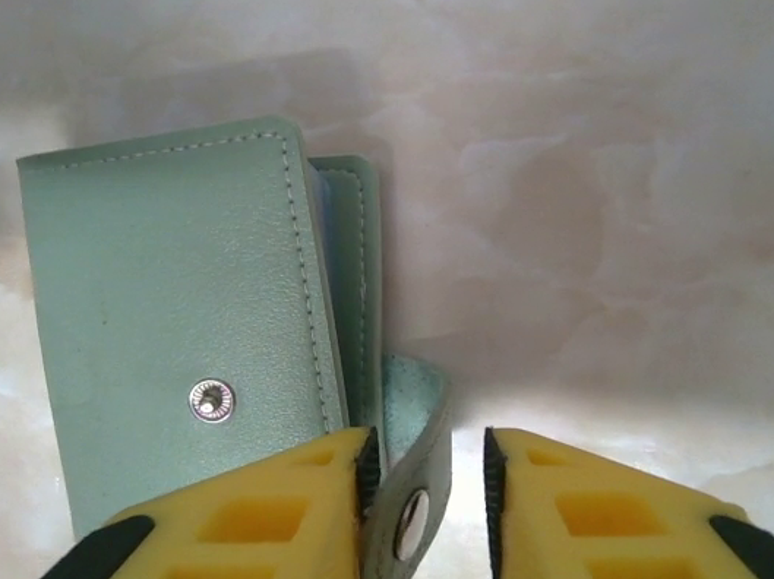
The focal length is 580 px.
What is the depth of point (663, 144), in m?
0.110
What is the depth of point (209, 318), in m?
0.108
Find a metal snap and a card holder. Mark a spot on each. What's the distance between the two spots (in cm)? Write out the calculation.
Metal snap: pixel (209, 396), depth ≈ 11.0 cm
Card holder: pixel (209, 301), depth ≈ 10.8 cm
Offset across the image ≈ 1.9 cm
Depth offset = 11.0 - 10.8 = 0.2 cm
Total distance = √(offset across the image² + depth offset²) = √(1.9² + 0.2²) = 1.9 cm
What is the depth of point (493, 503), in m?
0.083
